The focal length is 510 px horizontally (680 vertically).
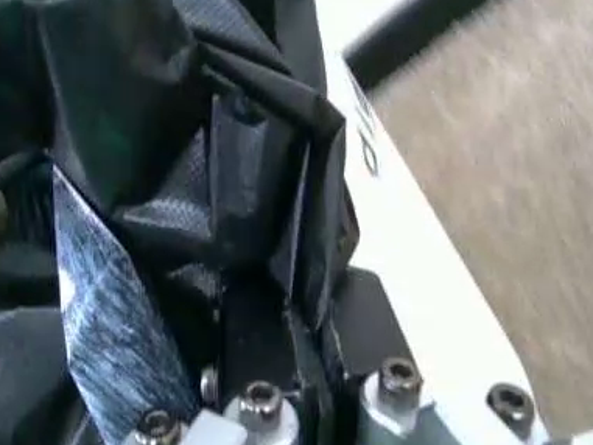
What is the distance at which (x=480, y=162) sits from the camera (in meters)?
0.448

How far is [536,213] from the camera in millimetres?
398

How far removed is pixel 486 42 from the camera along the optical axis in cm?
49.3

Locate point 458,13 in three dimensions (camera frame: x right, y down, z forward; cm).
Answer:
(15.3, -15.1, 51.7)

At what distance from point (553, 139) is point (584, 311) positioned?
112mm

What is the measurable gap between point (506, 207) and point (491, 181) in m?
0.025

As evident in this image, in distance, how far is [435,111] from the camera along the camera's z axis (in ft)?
1.648

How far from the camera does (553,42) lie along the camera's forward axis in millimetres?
447

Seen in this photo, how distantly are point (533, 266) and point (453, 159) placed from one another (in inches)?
4.40

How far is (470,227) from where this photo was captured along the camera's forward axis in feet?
1.409

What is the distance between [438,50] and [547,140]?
15.0cm

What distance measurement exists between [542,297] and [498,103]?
0.146 meters

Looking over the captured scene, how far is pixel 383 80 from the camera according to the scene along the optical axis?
0.563 metres

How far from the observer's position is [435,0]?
20.17 inches

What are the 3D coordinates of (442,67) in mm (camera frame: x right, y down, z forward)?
(139, -112, 518)

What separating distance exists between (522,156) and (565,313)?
0.358ft

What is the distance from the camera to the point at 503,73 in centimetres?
46.7

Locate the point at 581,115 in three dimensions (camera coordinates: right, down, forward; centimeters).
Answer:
(20.9, -5.9, 40.6)
